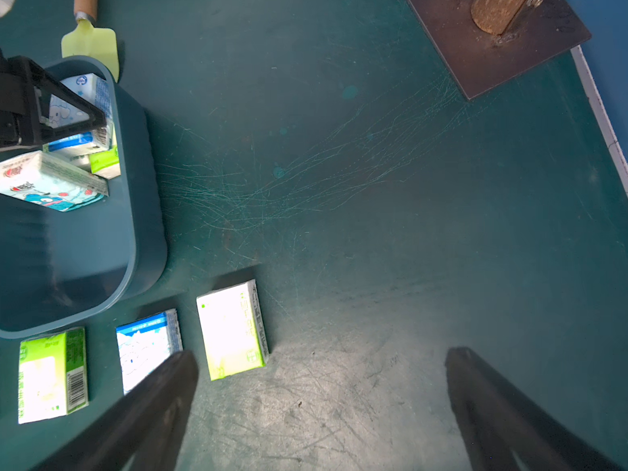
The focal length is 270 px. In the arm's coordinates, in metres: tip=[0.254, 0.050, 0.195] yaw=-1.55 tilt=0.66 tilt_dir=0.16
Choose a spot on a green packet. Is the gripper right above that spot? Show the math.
Green packet: pixel (53, 369)
Spot straight below the gripper: (336, 306)
Error right in the image ≈ -0.282 m
Error up in the image ≈ -0.058 m
Image right, in the arm's axes = (cos(yaw), sin(yaw)) = (cos(-1.55), sin(-1.55)) = (0.021, -1.000)
Image up, in the arm's axes = (-sin(yaw), cos(yaw)) = (1.000, 0.021)
Move = error right × image right + error up × image up = -0.282 × (0.021, -1.000) + (-0.058) × (1.000, 0.021) = (-0.064, 0.281) m
Goal = tip + move = (0.254, 0.050) + (-0.064, 0.281) = (0.190, 0.331) m
Distance to move = √((-0.064)² + 0.281²) = 0.288 m
Lined up (within 0.02 m)? 0.288 ≥ 0.02, so no
